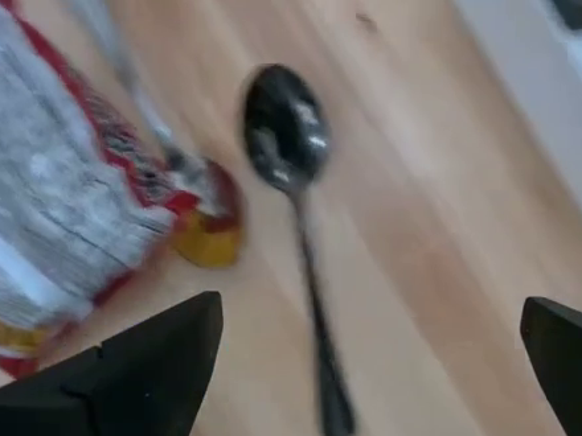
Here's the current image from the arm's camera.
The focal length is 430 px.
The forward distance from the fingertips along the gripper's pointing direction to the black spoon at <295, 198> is 102 mm.
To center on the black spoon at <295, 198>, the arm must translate left.
